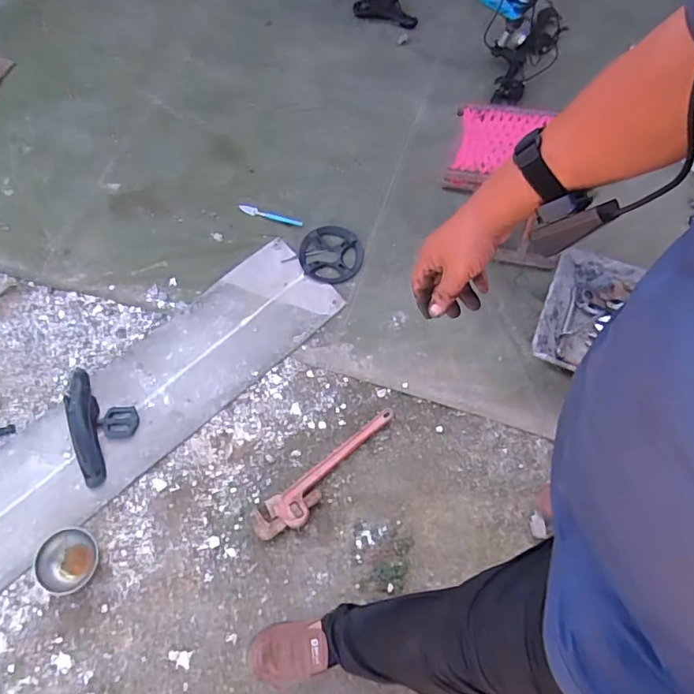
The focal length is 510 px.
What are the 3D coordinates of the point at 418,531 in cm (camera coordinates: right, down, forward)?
(15.2, 40.2, 115.8)

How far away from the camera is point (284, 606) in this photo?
3.589ft

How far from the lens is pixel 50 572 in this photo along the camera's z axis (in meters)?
1.050

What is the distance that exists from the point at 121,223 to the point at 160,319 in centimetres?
39.1

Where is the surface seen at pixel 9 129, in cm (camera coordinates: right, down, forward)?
(-118.2, -76.3, 165.2)

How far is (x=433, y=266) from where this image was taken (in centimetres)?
54.8

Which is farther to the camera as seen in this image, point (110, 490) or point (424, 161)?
point (424, 161)

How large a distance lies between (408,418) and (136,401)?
67.5cm

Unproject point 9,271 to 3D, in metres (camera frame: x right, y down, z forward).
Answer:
(-0.996, -0.224, 1.413)

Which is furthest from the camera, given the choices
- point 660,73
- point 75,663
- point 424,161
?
point 424,161

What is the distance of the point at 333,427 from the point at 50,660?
0.752 m

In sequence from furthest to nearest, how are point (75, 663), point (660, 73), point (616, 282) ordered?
point (616, 282)
point (75, 663)
point (660, 73)

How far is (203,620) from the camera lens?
3.526ft

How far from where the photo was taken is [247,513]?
1.159m

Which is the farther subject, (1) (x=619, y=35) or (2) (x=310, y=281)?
(1) (x=619, y=35)

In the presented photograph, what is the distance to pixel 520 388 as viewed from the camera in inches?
49.80

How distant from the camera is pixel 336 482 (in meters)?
1.185

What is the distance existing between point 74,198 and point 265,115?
2.263ft

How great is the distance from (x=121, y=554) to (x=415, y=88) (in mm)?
1581

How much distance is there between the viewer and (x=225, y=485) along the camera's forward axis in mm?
1184

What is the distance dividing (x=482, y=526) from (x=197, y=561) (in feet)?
2.054

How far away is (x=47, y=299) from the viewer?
4.533ft

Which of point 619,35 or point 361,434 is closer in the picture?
point 361,434
